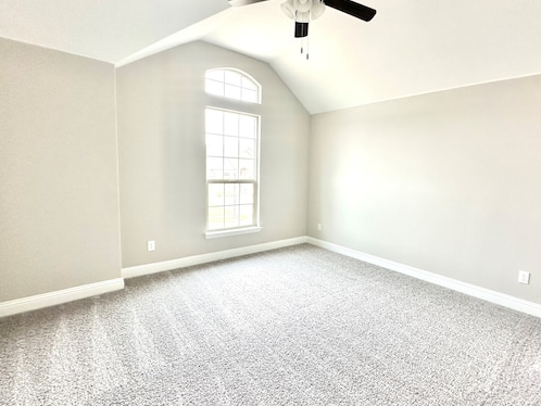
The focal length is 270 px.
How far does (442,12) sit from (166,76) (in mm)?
3068

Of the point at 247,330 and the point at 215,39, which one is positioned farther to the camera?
the point at 215,39

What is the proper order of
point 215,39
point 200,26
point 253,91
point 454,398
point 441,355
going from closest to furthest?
point 454,398
point 441,355
point 200,26
point 215,39
point 253,91

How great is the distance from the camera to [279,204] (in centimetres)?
466

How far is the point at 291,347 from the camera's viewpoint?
2.07 m

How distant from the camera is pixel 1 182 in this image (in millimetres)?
2548

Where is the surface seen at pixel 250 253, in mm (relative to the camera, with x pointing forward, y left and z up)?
(4398, 280, -804)

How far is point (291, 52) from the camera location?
12.4 ft

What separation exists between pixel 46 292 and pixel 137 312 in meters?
0.89

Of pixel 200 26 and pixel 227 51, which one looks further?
pixel 227 51

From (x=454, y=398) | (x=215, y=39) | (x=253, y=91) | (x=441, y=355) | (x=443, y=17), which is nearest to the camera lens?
(x=454, y=398)

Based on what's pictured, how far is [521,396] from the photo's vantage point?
151 centimetres

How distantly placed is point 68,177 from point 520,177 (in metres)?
4.42

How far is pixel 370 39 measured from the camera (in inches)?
115

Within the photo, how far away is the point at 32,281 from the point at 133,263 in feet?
2.97

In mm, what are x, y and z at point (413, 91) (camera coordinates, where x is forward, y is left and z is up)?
(3253, -1854, 1434)

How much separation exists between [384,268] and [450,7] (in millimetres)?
3071

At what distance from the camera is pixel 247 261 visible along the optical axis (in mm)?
4062

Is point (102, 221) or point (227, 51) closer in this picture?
point (102, 221)

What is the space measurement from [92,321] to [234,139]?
2.74m

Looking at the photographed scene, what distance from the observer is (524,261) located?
8.02ft

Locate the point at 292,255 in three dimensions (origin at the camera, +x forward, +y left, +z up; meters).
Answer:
(4.30, -0.39, -0.84)

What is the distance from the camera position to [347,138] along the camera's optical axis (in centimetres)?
422
